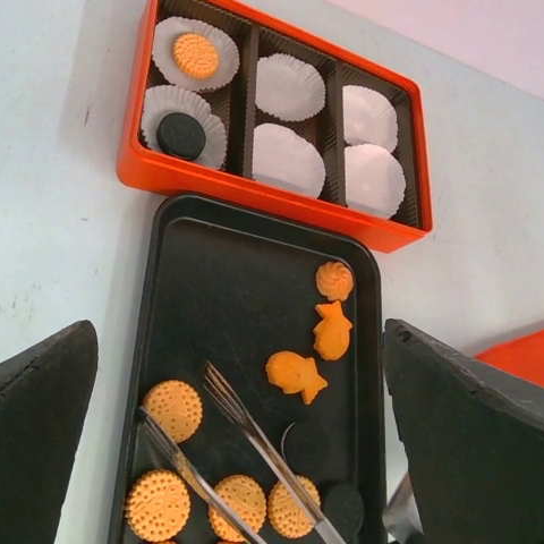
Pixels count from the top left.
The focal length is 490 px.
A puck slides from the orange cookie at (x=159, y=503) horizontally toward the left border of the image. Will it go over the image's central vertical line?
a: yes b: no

b: no

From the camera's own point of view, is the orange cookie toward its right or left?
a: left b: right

a: left

